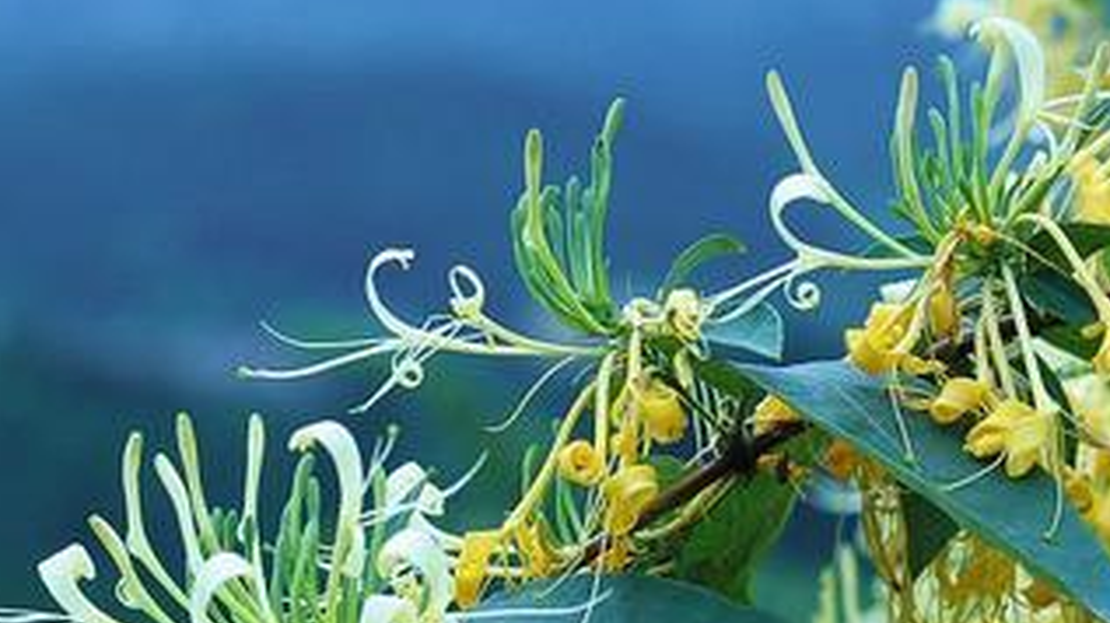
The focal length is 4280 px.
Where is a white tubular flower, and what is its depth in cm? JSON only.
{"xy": [344, 481], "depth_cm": 63.1}
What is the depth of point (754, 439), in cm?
64.2
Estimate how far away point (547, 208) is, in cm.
62.9
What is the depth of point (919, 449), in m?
0.612
